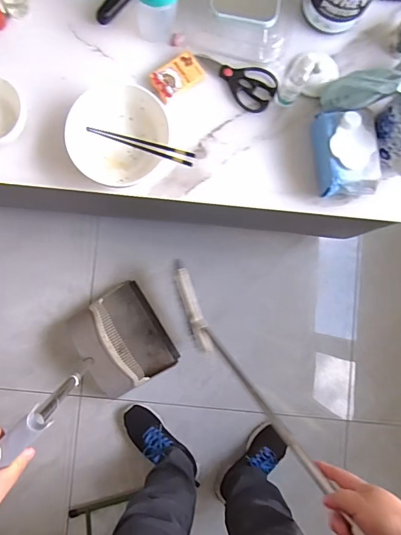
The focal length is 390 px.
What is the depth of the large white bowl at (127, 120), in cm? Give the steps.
Opposite edges: (116, 82), (116, 188)
Real size ~ 20.9 cm
Apparent size = 188 - 82 = 106 px
Depth = focal length * real size / apparent size = 390 * 20.9 / 106 = 76.9 cm
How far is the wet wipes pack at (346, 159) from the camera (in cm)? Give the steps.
Opposite edges: (346, 111), (346, 197)
Real size ~ 16.6 cm
Apparent size = 197 - 111 = 86 px
Depth = focal length * real size / apparent size = 390 * 16.6 / 86 = 75.3 cm
